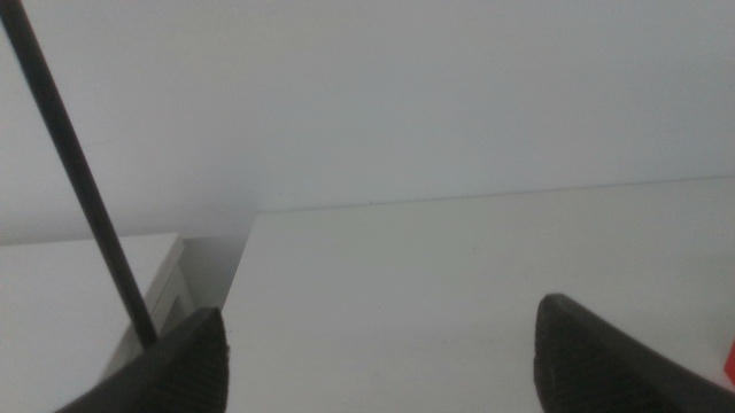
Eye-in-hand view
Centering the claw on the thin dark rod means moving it 236 millimeters left and 63 millimeters up.
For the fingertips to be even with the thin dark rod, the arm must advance 266 millimeters.
